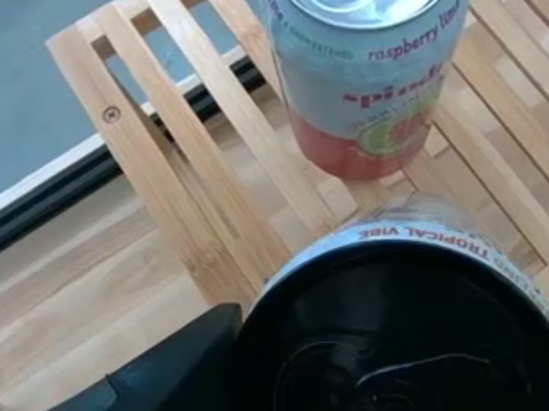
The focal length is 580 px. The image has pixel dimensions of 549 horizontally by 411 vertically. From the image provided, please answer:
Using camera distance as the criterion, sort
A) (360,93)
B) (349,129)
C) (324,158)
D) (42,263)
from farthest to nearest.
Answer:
(42,263)
(324,158)
(349,129)
(360,93)

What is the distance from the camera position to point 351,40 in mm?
161

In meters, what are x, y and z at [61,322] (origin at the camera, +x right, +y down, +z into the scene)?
(-0.156, 0.087, 0.445)

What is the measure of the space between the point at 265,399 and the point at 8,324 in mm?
412

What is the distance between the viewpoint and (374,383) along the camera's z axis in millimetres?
87

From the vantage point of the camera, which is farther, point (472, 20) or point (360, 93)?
point (472, 20)

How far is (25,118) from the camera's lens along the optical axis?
4.776 feet

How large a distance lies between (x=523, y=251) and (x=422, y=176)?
5.8 cm

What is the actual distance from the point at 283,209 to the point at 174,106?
7.4 cm

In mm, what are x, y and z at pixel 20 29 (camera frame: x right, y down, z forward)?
(-625, -436, 1535)

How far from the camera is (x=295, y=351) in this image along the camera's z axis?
90mm

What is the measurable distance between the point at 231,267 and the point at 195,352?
0.606 feet

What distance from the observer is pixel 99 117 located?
11.77 inches

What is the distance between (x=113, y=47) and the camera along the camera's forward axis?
1.018ft

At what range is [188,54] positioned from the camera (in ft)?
0.984

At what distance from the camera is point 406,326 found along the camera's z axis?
3.40 inches

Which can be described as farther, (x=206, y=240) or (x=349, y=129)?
(x=206, y=240)

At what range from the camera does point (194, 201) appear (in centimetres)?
28.2

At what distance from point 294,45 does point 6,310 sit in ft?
1.211

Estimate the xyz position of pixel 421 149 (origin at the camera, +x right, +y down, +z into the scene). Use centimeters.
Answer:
(6.8, -2.6, 26.2)

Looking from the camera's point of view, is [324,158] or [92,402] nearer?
[92,402]

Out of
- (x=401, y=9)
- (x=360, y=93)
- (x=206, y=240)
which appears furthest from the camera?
(x=206, y=240)
